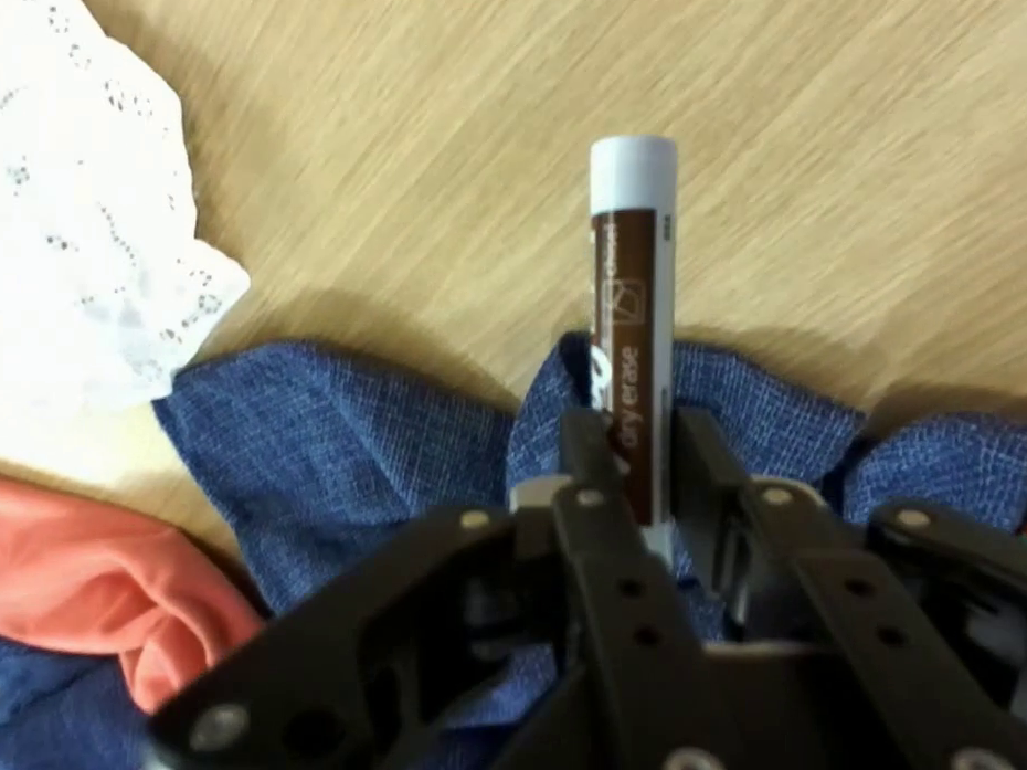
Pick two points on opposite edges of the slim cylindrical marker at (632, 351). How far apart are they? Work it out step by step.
True size: about 1.6 cm
Edge pixels: (591, 351), (671, 351)
Apparent size = 671 - 591 = 80 px
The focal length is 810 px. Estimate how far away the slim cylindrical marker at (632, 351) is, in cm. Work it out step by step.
Depth = focal length * true size / apparent size = 810 * 1.6 / 80 = 16.2 cm
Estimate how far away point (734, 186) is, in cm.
27.2
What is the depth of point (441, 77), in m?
0.286
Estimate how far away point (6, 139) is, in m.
0.358
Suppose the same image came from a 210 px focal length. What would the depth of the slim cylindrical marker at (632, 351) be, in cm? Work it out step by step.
Depth = focal length * true size / apparent size = 210 * 1.6 / 80 = 4.2 cm
